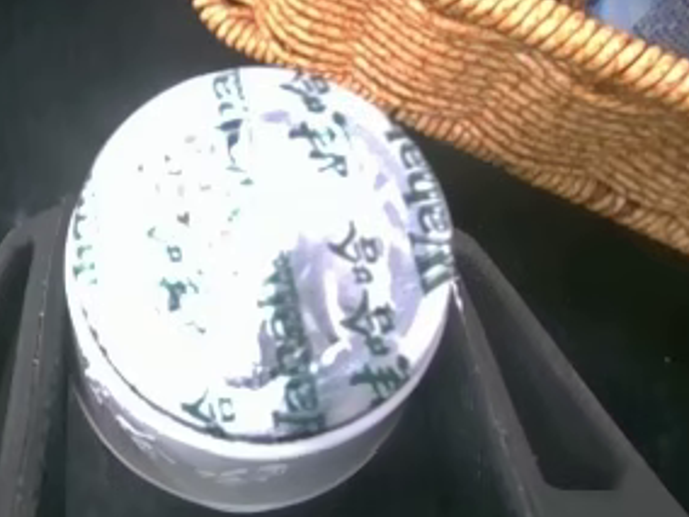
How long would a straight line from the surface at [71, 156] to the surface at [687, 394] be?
6.7 in

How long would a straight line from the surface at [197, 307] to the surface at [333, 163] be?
1.0 in

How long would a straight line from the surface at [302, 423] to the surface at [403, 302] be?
0.8 in

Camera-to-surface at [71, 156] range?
8.0 in

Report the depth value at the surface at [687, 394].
8.7 in

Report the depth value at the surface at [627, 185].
8.2 in

